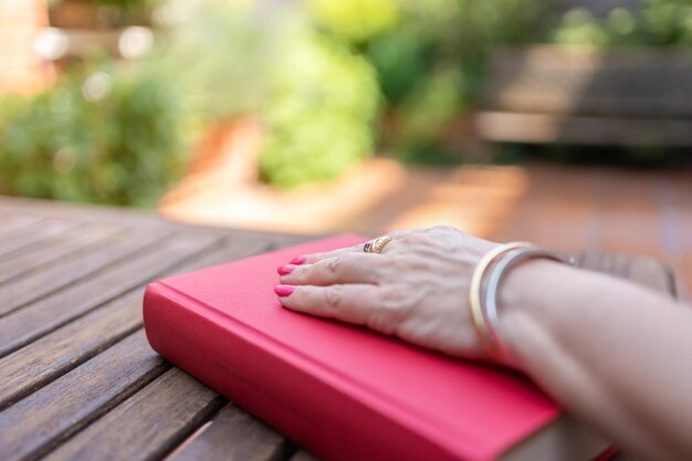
Q: What's the z-distance of the gold bracelet seen at (490, 294) from the camera in millimeters? Return JSON.
A: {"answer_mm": 620}
Q: Estimate how far the gold bracelet seen at (490, 294) lies from the spot at (251, 362) in the physical scene. Give it in millimeters. Return JSON.
A: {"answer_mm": 155}
Q: What is the distance between the camera and the spot at (474, 364) in millimeters? Return JSON.
A: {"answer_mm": 628}
Q: What is the distance between the camera and the spot at (459, 341) in millimeters? Return JSON.
A: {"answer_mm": 625}
Q: Can you tell how far the spot at (251, 362) is from the camera in millimeters? Return JSON.
A: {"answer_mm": 667}
